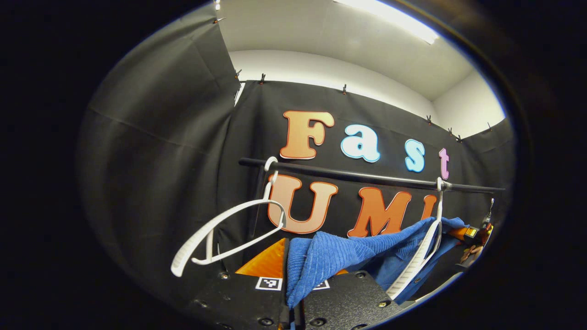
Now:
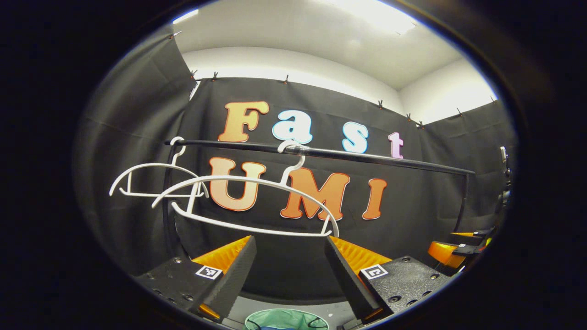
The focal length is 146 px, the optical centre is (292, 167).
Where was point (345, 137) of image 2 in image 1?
[407, 155]
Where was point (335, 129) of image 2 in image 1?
[399, 146]
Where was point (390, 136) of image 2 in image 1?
[440, 153]
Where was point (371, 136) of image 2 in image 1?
[426, 153]
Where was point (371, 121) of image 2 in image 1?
[424, 138]
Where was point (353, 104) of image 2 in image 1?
[409, 119]
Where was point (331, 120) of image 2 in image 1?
[394, 137]
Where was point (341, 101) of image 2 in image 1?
[399, 118]
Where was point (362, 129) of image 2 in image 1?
[420, 146]
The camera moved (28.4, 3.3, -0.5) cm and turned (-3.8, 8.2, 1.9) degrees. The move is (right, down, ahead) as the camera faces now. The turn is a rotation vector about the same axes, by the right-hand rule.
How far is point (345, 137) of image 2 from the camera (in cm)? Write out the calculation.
In image 1: (407, 155)
Lens distortion: too large to triangulate
Estimated depth ≈ 76.0 cm
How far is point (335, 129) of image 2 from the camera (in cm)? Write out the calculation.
In image 1: (399, 146)
Lens distortion: too large to triangulate
Estimated depth ≈ 76.6 cm
